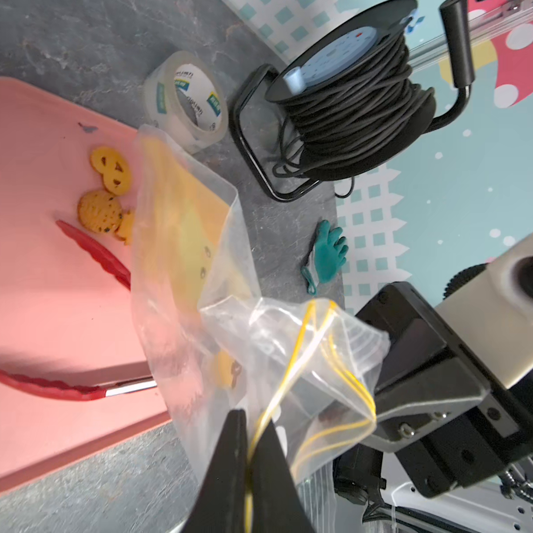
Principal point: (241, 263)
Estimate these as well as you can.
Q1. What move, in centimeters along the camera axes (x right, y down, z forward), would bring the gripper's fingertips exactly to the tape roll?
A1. -8.1, -25.7, 25.2

